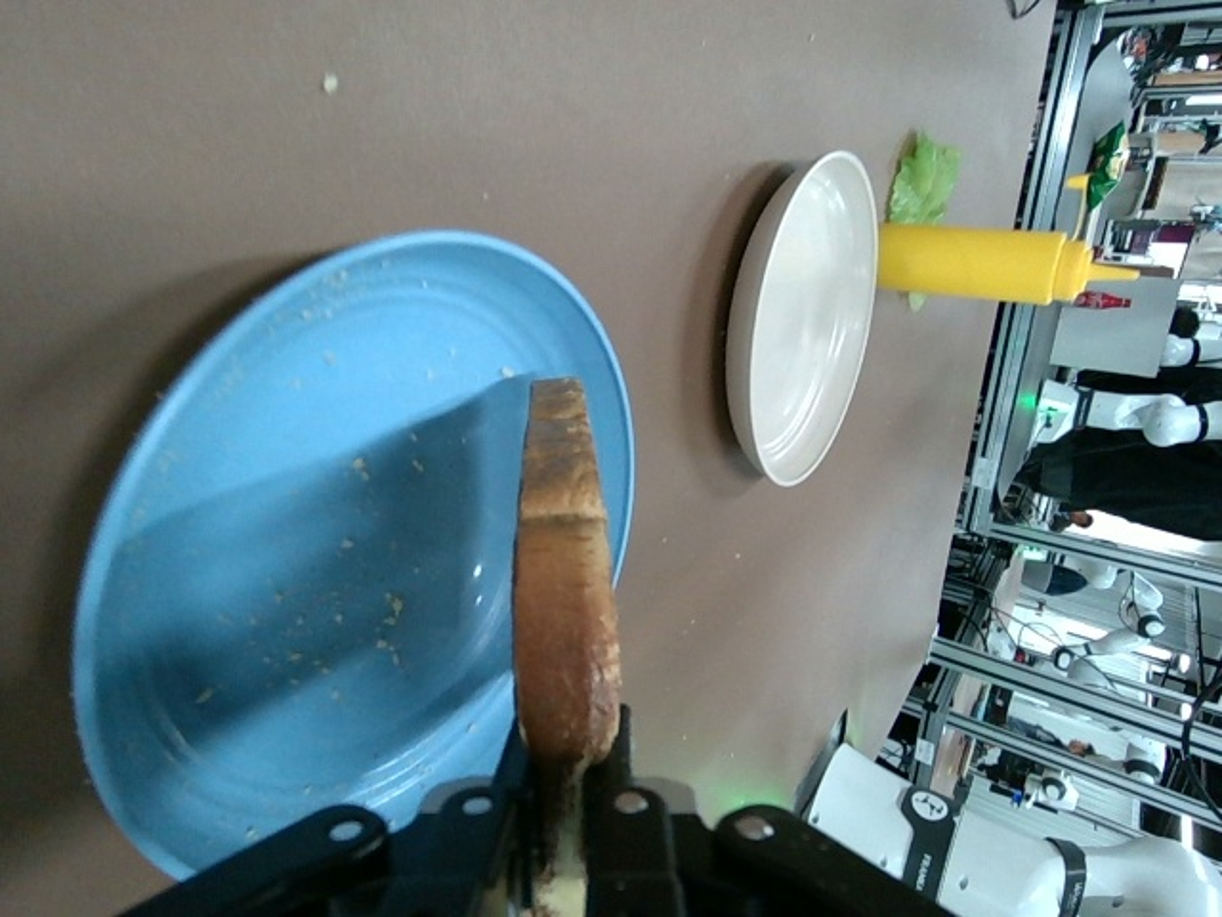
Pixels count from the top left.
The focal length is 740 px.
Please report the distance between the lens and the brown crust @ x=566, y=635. 131 millimeters.
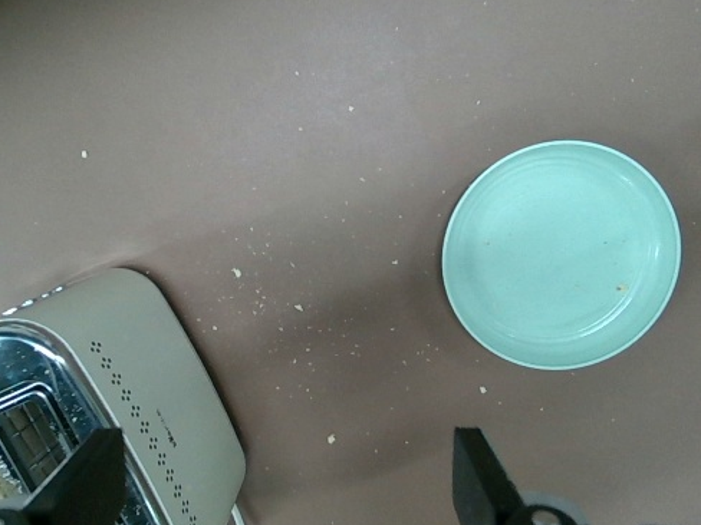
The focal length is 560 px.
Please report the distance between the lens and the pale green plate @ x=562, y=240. 484 millimeters.
